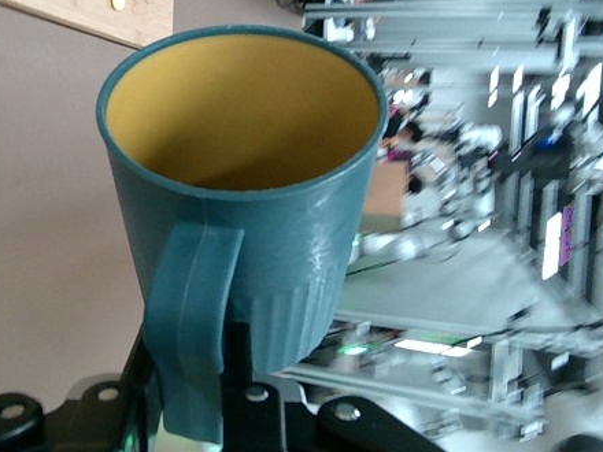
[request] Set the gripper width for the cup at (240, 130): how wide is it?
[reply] Close to 6.5 centimeters.
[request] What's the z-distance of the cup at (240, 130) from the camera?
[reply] It's 18.8 centimeters away.
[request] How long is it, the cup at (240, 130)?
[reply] I'd say 10.8 centimeters.
